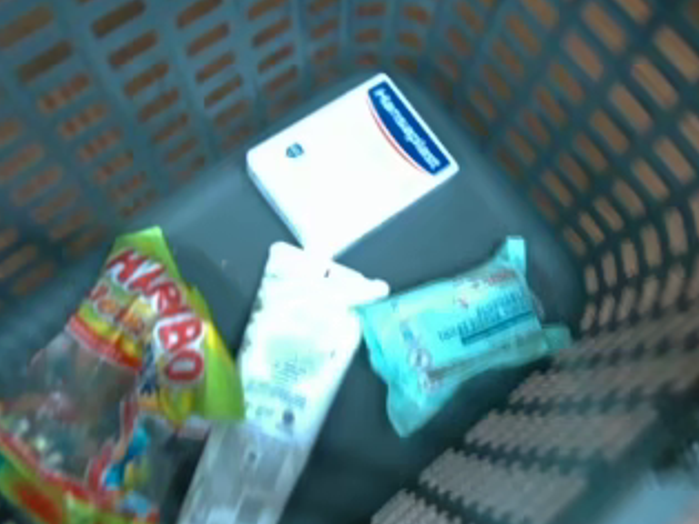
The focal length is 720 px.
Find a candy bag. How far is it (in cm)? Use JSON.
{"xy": [449, 331], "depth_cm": 42.6}
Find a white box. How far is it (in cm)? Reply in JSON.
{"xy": [345, 167], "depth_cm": 45.6}
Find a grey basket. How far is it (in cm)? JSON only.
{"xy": [1, 89], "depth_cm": 27.8}
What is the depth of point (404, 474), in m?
0.439
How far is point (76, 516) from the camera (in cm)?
39.5
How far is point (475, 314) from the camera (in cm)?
43.1
